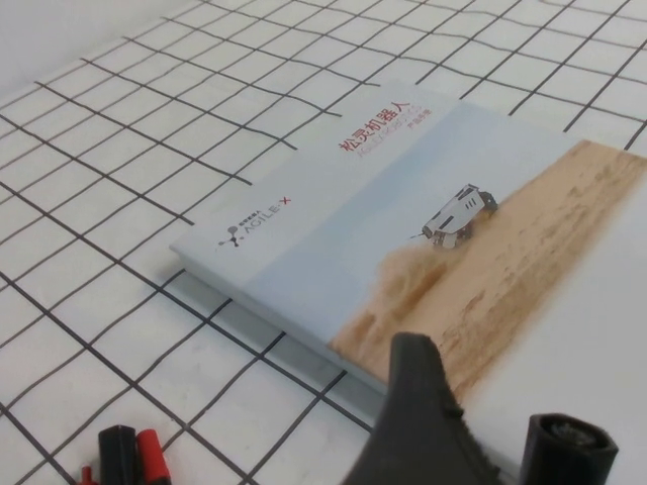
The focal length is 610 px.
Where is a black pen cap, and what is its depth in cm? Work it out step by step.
Position in the image: (566, 451)
Edges: (525, 449), (618, 449)
Size in pixels = 618 - 525 = 93 px
True size ~ 1.8 cm
Depth = focal length * true size / size in pixels = 610 * 1.8 / 93 = 11.8 cm
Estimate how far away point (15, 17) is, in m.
0.507
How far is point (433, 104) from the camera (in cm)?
41.4
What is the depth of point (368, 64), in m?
0.496
